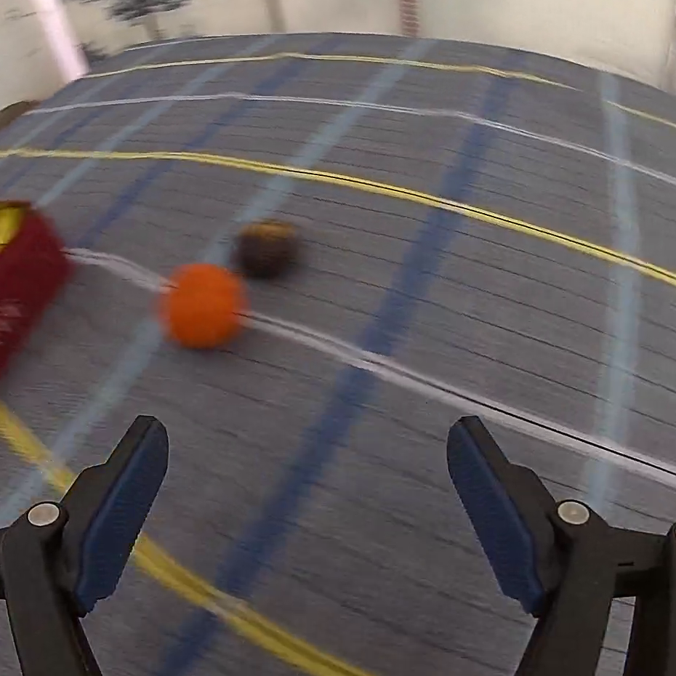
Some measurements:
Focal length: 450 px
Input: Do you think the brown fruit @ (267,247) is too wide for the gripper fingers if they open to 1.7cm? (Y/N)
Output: Y
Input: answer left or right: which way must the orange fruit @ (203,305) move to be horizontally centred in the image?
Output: Right
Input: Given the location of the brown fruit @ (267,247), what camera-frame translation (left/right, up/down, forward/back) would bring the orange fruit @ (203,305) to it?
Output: 2.4cm right, 2.7cm up, 2.9cm forward
